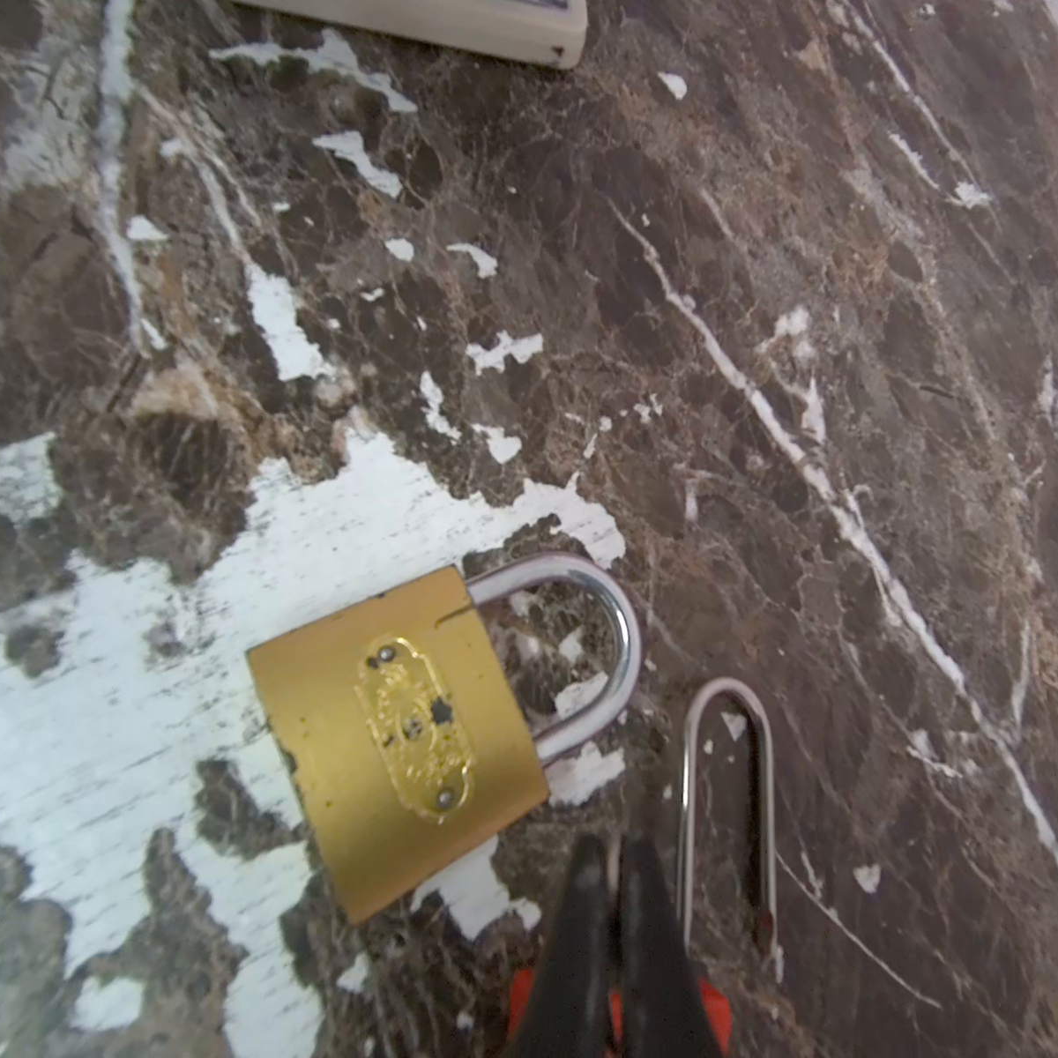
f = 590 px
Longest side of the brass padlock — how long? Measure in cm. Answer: 7.0 cm
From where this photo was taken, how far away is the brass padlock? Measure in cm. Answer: 10.6 cm
